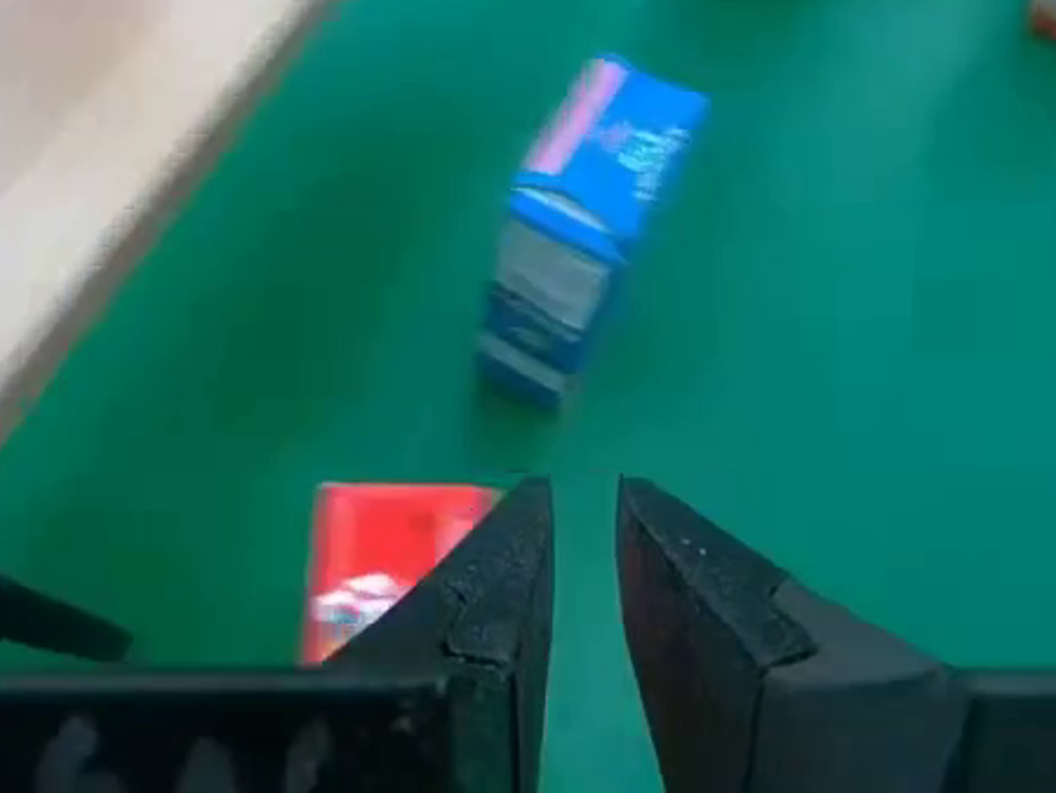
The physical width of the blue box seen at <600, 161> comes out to 4 centimetres.
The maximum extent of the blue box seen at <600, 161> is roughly 13 centimetres.
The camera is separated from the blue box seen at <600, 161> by 22 centimetres.
